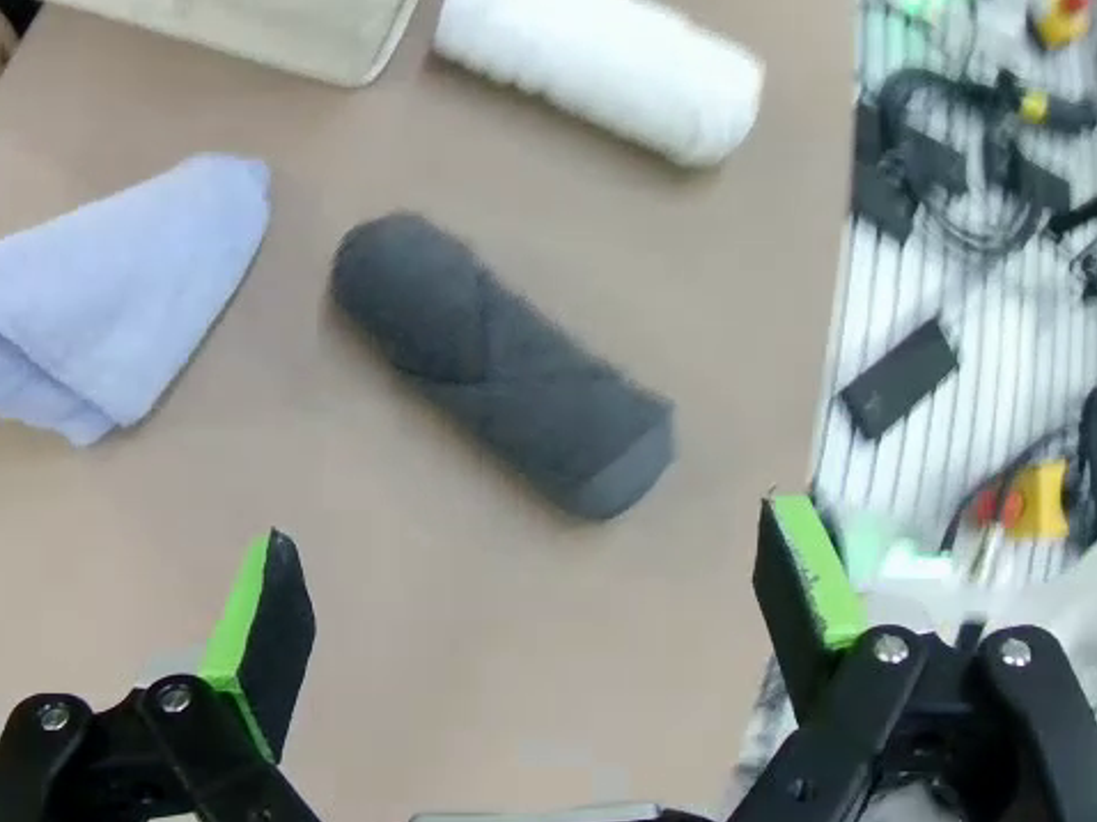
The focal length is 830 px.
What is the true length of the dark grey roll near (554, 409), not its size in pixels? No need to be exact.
Approx. 21 centimeters.

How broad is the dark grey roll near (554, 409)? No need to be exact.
Approx. 7 centimeters.

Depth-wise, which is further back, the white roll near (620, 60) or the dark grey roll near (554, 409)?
The white roll.

